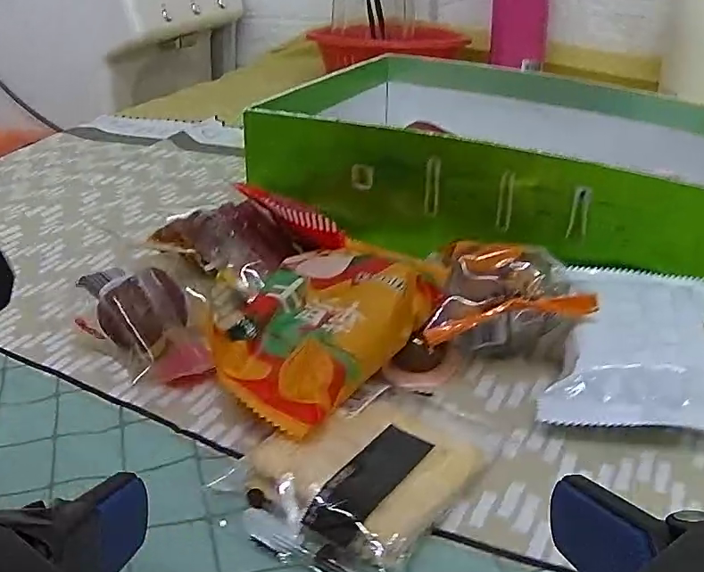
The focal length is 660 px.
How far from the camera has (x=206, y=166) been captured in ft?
1.57

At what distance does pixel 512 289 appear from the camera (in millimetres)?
254

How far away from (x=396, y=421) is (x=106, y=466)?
0.330ft

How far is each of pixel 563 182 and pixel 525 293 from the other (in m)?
0.07

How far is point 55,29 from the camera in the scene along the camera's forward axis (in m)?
0.76

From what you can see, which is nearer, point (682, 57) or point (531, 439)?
point (531, 439)

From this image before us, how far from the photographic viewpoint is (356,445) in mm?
206

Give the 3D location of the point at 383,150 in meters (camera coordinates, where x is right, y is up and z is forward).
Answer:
(0.015, 0.067, 0.326)

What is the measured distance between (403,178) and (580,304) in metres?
0.12

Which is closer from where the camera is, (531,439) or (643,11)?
(531,439)

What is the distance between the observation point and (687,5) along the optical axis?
57.4 centimetres

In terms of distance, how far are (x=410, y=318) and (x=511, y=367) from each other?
0.05 meters

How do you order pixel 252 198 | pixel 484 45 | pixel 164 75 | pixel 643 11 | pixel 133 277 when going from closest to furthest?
pixel 133 277
pixel 252 198
pixel 643 11
pixel 484 45
pixel 164 75

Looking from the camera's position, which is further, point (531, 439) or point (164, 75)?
point (164, 75)

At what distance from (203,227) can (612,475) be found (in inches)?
8.25

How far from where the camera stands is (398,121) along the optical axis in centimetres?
53.8

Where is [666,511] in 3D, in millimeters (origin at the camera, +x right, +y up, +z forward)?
(104, -73, 193)

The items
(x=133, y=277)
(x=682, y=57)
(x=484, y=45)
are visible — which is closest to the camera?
(x=133, y=277)

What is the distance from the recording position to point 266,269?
29.0 cm

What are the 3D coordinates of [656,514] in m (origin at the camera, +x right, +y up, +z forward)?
(0.099, -0.074, 0.192)

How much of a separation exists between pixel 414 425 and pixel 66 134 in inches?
19.55

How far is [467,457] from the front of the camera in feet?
0.68

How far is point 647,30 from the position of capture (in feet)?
2.25
